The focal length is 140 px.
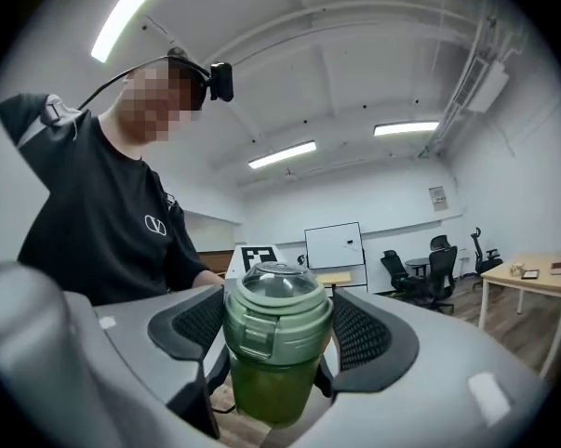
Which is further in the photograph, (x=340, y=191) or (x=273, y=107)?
(x=340, y=191)

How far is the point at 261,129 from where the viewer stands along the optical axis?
2.340m

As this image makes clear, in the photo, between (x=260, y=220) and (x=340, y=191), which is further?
(x=260, y=220)

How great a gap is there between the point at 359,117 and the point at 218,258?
15.088ft

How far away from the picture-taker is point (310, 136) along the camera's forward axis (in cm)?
252.7

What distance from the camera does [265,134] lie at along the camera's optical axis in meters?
2.456

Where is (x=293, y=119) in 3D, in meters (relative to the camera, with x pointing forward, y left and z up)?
(2.155, -0.239, 1.872)

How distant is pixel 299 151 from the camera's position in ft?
7.233

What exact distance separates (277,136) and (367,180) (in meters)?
2.346

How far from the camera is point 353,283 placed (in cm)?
288.0

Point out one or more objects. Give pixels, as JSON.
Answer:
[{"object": "travel cup", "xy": [273, 388]}]

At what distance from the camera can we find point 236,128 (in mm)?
2269

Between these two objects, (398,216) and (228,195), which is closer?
(398,216)

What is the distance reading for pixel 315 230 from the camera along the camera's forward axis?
3.245 metres

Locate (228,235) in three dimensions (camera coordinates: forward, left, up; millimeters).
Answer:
(3995, 1541, -348)

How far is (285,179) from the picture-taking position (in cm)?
373.8

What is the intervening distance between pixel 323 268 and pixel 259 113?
3360mm

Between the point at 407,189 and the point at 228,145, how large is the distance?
4.196 m
